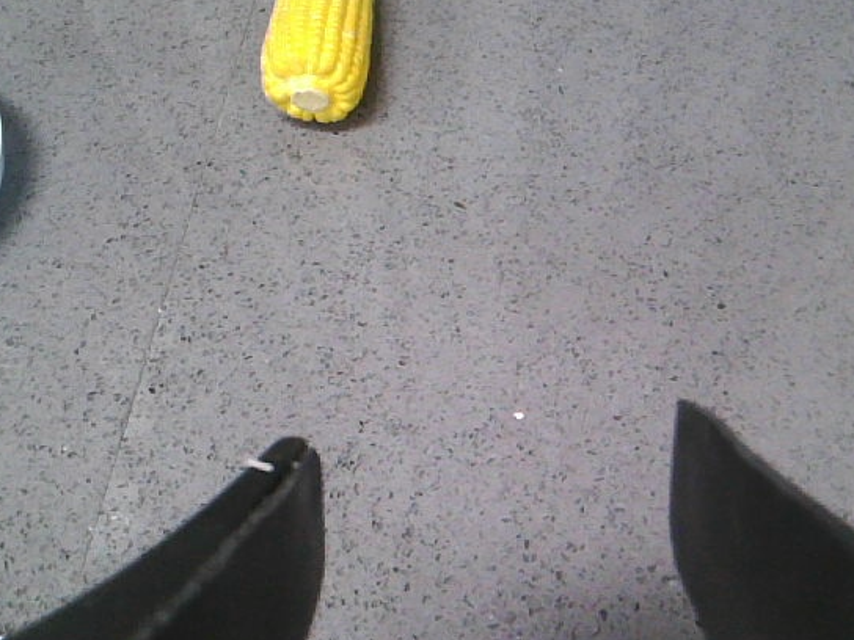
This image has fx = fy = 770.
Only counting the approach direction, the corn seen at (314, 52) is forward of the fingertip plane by 0.28 m.
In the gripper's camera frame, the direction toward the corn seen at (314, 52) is up.
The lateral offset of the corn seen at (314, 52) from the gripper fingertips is 0.09 m left.
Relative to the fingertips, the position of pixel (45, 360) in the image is higher.
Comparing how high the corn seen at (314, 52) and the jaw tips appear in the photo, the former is higher.
